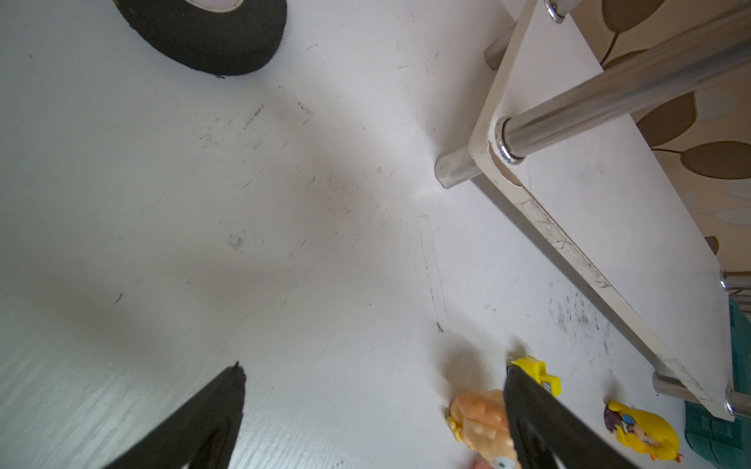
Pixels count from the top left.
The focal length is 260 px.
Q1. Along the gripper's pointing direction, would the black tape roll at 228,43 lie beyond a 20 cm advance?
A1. No.

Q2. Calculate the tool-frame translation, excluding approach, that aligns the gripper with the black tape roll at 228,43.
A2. Left 8.1 cm, up 11.1 cm.

